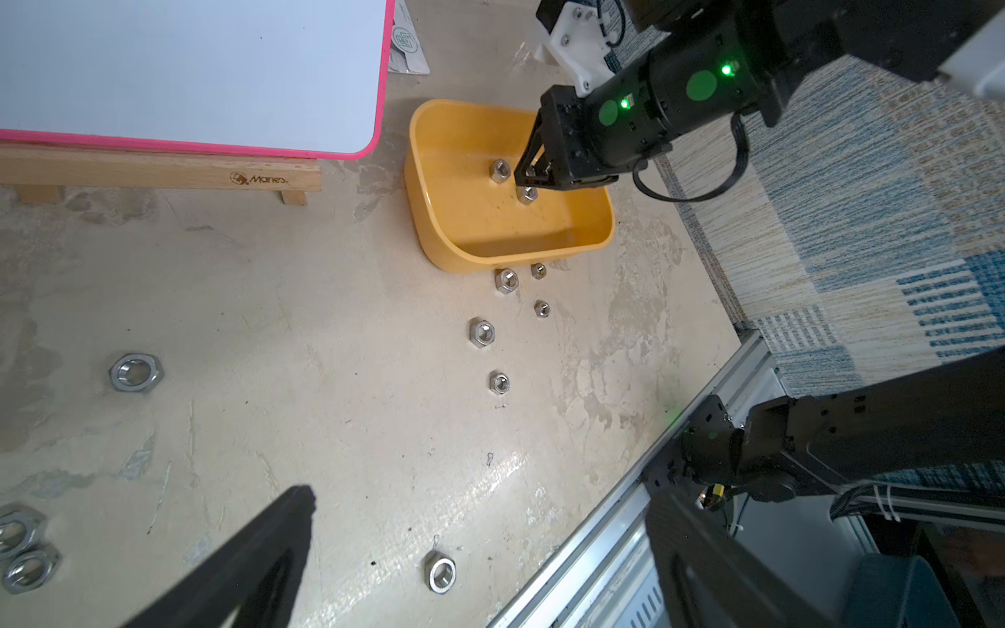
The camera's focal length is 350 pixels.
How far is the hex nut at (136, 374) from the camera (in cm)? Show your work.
Actual size ≈ 2.4 cm
Opposite edges: (136, 353), (136, 391)
Apparent size = 391 - 353 = 38 px
Distance from the camera = focal length · actual size / apparent size = 350 · 2.4 / 38 = 22.1 cm
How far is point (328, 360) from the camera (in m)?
0.298
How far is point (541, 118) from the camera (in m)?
0.289
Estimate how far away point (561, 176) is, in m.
0.273
